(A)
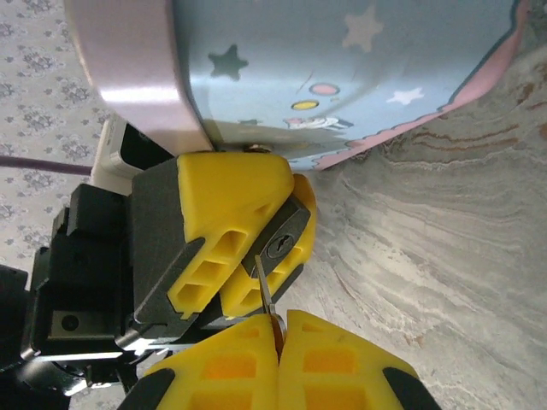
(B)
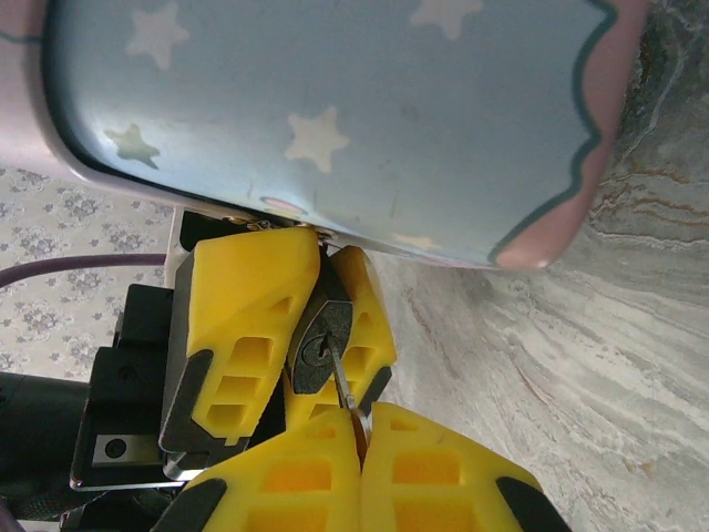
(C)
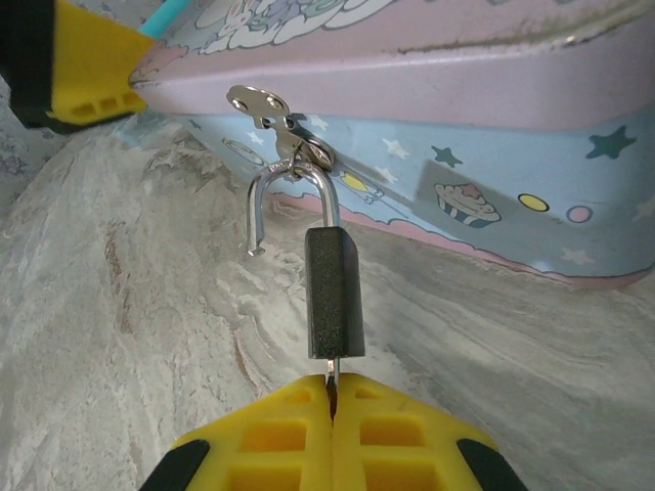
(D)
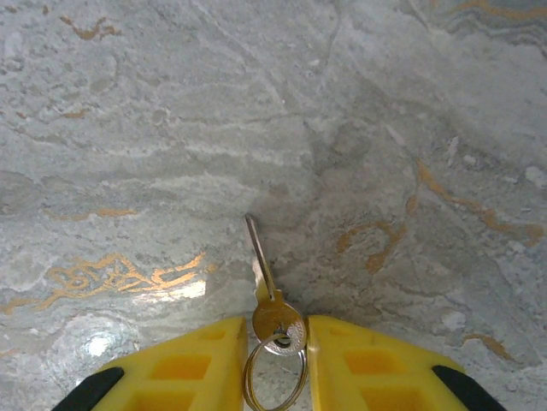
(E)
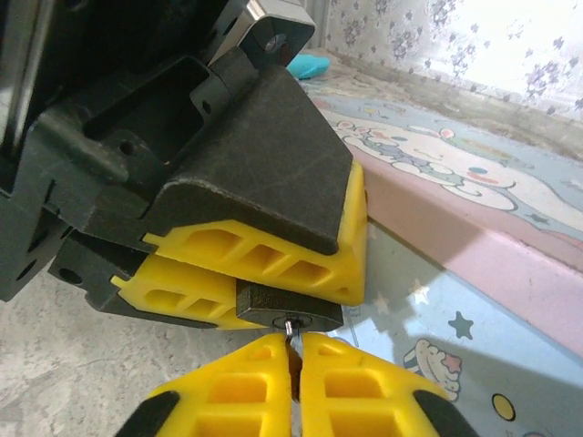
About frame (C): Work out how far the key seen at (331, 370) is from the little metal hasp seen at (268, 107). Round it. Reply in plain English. From the key seen at (331, 370) to the little metal hasp seen at (268, 107) it is 0.07 m.
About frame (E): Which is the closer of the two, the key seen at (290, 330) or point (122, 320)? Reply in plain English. For the key seen at (290, 330) versus point (122, 320), closer to the camera is the key seen at (290, 330).
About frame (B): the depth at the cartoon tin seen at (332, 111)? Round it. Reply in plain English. From where the picture was taken, the cartoon tin seen at (332, 111) is about 0.07 m away.
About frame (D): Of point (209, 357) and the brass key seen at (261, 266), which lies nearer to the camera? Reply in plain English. Between point (209, 357) and the brass key seen at (261, 266), the one that comes first in depth is point (209, 357).
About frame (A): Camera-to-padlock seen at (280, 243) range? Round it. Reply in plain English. The camera sees the padlock seen at (280, 243) at a depth of 0.12 m.
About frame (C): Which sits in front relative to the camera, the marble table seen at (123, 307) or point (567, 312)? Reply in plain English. Between point (567, 312) and the marble table seen at (123, 307), the nearer to the camera turns out to be point (567, 312).
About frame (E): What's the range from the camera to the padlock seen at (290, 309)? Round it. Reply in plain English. The padlock seen at (290, 309) has a depth from the camera of 0.09 m.
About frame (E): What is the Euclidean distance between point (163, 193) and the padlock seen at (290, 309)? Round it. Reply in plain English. The segment joining point (163, 193) and the padlock seen at (290, 309) has a length of 0.05 m.
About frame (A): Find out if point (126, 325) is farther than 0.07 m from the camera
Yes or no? Yes.
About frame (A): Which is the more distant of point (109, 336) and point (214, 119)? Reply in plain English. Depth comparison of point (109, 336) and point (214, 119): the farther is point (109, 336).
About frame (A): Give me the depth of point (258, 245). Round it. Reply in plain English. The estimated depth of point (258, 245) from the camera is 0.12 m.
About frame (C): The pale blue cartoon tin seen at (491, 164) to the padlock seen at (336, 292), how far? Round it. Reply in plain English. The segment joining the pale blue cartoon tin seen at (491, 164) and the padlock seen at (336, 292) has a length of 0.04 m.
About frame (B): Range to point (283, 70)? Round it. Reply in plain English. The range from the camera to point (283, 70) is 0.06 m.
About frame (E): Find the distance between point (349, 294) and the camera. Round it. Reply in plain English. The photo places point (349, 294) at a depth of 0.09 m.
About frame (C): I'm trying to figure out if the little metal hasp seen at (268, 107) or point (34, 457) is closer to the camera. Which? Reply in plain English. Between the little metal hasp seen at (268, 107) and point (34, 457), the one that comes first in depth is the little metal hasp seen at (268, 107).
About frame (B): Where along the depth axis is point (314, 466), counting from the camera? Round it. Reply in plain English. From the lens, point (314, 466) is about 0.07 m away.
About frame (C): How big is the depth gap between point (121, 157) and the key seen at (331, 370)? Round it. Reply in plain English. The depth gap between the key seen at (331, 370) and the farther point (121, 157) is 0.27 m.
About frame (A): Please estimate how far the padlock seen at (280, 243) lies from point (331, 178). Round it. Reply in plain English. Between the padlock seen at (280, 243) and point (331, 178), the distance is 0.10 m.
